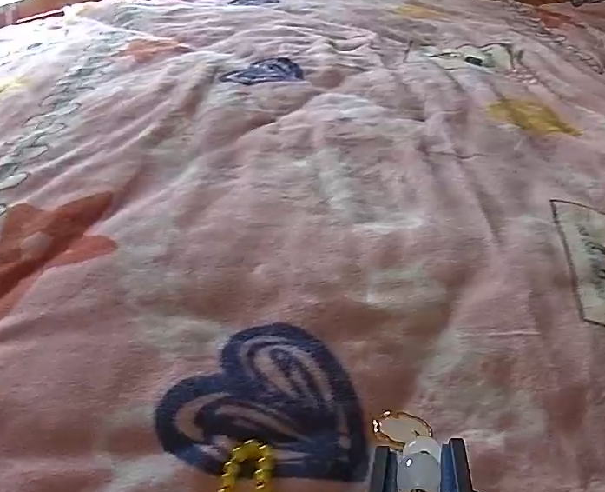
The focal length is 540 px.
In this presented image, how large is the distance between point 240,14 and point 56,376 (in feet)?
3.01

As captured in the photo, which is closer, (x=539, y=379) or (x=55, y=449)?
(x=55, y=449)

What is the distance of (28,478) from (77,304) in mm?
133

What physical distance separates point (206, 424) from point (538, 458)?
0.19m

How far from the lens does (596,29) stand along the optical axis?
1.09 metres

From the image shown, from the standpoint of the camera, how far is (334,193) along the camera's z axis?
47.4 centimetres

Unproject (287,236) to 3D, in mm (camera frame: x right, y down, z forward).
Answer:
(-12, -7, 416)

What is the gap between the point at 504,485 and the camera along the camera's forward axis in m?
0.25

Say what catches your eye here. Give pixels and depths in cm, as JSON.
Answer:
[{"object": "pink bedspread", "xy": [331, 191], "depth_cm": 47.4}]

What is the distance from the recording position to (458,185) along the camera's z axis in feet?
1.56

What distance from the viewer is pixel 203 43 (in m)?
0.89

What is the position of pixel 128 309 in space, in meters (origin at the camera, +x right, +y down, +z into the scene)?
(-0.121, 0.040, 0.354)

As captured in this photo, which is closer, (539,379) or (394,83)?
(539,379)

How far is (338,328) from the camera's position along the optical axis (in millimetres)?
338

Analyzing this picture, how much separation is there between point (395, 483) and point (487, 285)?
287 millimetres

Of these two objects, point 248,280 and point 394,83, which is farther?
point 394,83

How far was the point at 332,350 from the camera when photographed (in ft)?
1.07

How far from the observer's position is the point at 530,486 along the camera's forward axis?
250mm
